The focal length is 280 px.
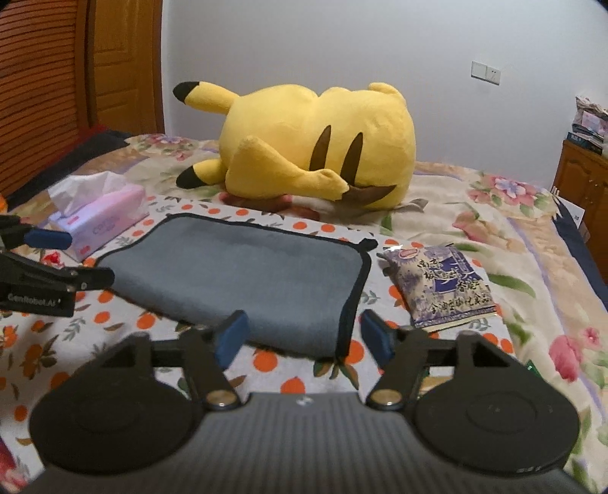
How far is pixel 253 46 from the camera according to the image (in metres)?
1.286

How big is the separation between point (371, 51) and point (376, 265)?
1.346m

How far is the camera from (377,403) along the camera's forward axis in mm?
54

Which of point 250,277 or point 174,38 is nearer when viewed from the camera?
point 250,277

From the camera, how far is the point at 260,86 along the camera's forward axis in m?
1.421

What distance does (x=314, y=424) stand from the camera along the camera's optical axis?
0.048 metres

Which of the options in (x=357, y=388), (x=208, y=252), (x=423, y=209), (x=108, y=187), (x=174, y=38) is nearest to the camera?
(x=357, y=388)

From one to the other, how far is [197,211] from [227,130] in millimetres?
169

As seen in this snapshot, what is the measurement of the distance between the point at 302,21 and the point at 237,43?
1.340ft

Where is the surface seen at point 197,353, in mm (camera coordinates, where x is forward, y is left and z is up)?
(75, 32, -30)

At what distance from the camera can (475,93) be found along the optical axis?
1104mm

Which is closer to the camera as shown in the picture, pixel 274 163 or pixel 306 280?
pixel 306 280

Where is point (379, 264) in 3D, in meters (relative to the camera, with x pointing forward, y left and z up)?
(0.350, -0.094, -0.018)

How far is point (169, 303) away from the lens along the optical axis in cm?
25.0

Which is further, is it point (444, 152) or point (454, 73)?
point (444, 152)

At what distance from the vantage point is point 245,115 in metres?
0.467

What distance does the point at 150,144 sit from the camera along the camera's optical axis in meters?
0.785

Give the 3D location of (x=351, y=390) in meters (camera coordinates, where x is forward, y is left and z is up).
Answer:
(0.204, -0.037, -0.113)

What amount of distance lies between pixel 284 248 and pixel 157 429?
31.1 cm

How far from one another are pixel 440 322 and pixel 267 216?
0.971ft

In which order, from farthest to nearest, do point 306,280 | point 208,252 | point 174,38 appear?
point 174,38
point 208,252
point 306,280

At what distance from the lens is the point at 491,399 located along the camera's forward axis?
0.047 metres

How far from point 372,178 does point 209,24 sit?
5.417 ft
